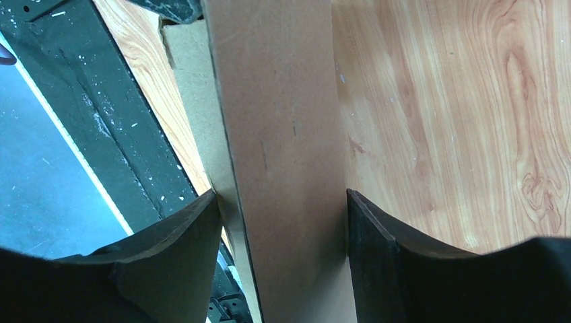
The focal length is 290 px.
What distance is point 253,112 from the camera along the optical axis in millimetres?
82

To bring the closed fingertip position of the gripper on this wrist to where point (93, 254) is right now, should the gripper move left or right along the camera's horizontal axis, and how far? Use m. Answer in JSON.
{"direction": "left", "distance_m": 0.038}

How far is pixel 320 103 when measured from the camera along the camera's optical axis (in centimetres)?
10.2

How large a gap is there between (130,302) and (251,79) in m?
0.061

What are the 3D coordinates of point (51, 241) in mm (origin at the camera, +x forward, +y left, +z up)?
(439, 355, -125)

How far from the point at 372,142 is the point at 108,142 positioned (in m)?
0.312

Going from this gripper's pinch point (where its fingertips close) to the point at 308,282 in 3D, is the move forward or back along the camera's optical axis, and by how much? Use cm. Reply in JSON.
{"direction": "back", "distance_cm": 3.9}

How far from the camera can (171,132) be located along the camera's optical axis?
33.9cm

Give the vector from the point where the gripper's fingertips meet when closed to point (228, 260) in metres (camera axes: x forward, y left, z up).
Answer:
(0.253, 0.069, -0.123)

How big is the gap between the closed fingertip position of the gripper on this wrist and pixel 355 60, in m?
0.188

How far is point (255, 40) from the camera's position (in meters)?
0.079

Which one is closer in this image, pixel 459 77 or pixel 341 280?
pixel 341 280

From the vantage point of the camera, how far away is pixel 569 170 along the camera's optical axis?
0.938 feet

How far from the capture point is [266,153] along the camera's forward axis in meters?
0.087

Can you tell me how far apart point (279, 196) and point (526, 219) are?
0.349 metres

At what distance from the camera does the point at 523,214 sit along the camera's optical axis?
311 mm

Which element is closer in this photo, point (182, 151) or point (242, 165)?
point (242, 165)

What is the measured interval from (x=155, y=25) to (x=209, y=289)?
277 millimetres

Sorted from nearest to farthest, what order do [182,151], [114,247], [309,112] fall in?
[114,247] → [309,112] → [182,151]

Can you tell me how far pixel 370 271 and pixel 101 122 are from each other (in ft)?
1.170

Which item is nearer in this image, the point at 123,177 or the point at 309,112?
the point at 309,112

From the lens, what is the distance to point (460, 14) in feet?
0.822

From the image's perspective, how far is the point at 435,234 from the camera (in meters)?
0.337

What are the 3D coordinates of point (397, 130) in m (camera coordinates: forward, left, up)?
(0.298, -0.119, 0.030)

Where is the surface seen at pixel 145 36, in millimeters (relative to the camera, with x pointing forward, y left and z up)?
(300, 143, 130)

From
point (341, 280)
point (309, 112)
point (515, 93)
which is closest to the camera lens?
point (309, 112)

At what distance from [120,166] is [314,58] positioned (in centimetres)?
34.4
